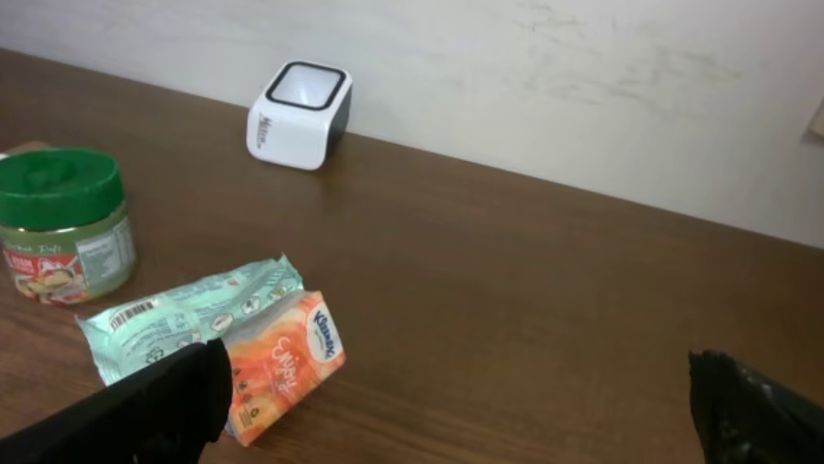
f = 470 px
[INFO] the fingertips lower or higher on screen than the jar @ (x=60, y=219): lower
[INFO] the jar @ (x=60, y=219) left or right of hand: left
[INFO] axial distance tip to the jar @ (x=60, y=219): 173 mm
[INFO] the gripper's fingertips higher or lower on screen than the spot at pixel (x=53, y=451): higher
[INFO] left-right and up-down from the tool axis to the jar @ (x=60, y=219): 233 mm to the left and 53 mm down
